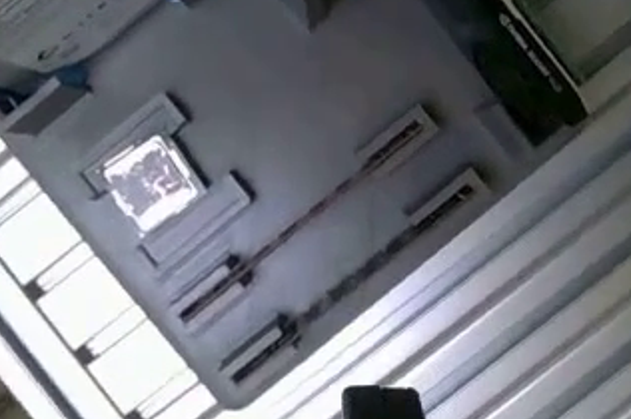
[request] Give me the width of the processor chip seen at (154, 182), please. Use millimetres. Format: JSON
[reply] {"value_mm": 36}
